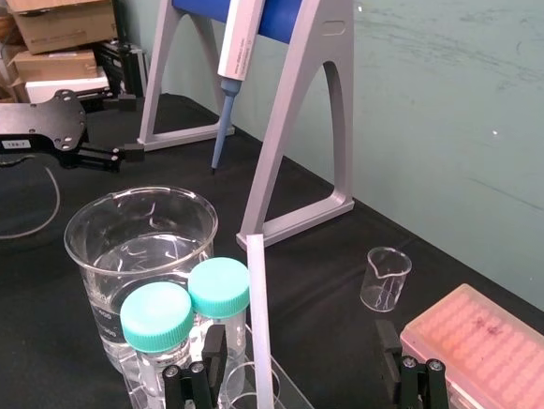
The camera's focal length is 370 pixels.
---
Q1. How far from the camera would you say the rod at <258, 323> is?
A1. Approximately 6.0 inches.

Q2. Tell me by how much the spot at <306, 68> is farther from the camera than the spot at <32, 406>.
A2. Approximately 2.6 inches.

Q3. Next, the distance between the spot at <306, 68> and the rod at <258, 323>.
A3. Approximately 9.6 inches.

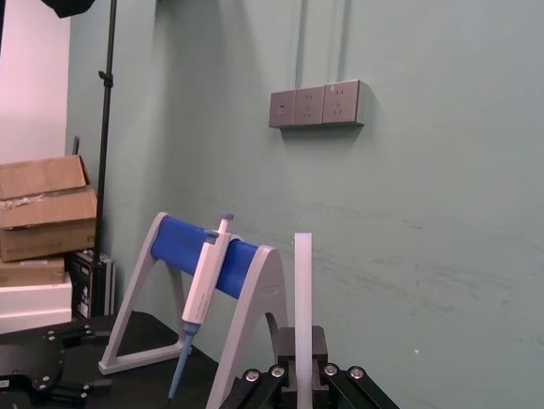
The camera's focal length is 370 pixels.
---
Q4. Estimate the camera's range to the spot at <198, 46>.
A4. Approximately 48.6 inches.

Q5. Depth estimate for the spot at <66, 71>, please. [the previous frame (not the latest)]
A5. Approximately 60.3 inches.

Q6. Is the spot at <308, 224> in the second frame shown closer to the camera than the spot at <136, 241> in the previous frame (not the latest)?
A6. No.

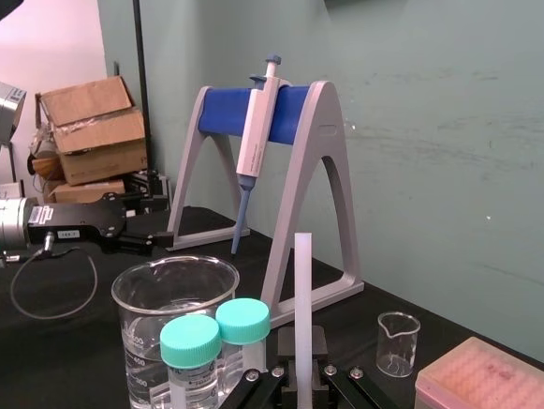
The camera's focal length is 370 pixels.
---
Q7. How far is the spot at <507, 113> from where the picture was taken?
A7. Approximately 22.8 inches.

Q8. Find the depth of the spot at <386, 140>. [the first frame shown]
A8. Approximately 29.4 inches.

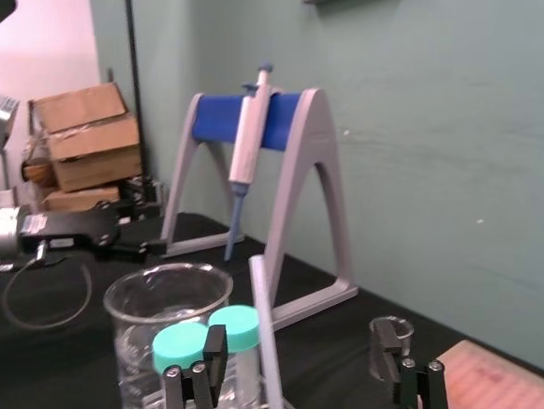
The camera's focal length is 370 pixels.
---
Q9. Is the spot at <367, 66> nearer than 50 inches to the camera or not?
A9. Yes.

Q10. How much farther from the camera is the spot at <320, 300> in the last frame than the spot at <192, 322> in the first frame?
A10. 11.2 inches.

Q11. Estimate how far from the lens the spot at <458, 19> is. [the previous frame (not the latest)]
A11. Approximately 24.2 inches.

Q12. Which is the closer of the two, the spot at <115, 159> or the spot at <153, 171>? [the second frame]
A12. The spot at <153, 171>.

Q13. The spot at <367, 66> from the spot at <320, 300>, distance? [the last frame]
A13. Approximately 20.6 inches.

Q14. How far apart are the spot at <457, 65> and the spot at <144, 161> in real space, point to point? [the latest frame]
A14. Approximately 39.1 inches.

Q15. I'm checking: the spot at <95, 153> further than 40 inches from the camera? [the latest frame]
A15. Yes.

